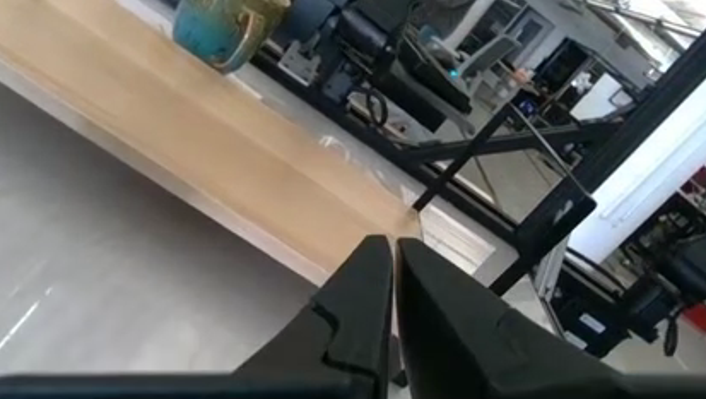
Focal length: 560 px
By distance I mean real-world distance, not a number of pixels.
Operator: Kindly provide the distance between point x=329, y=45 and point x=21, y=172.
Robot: Roughly 49.3 cm.
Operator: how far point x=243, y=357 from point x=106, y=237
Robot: Roughly 10.3 cm.
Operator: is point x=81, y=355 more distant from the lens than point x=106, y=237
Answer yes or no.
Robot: No.
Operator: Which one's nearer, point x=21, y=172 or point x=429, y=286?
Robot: Point x=429, y=286.
